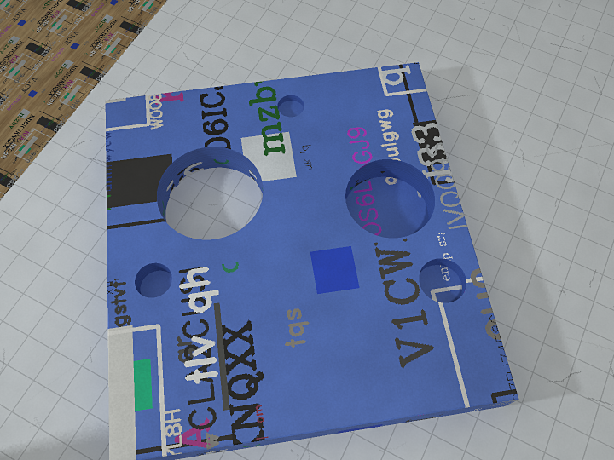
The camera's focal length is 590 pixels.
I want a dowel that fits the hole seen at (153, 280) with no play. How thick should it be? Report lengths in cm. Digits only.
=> 1.7
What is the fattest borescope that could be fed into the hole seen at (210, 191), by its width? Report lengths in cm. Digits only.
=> 5.3
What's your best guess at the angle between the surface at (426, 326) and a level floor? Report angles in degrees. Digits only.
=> 0
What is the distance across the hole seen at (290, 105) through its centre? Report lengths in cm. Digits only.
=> 1.4
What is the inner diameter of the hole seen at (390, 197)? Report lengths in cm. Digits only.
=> 4.4
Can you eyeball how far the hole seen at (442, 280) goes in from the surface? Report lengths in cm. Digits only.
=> 0.8
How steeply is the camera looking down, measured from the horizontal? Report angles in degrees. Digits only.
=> 65
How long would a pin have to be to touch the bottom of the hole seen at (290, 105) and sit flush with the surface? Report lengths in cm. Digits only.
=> 0.5
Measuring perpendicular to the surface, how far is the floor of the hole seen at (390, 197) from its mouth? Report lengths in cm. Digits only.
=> 1.8
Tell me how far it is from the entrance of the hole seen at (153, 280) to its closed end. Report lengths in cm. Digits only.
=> 1.0
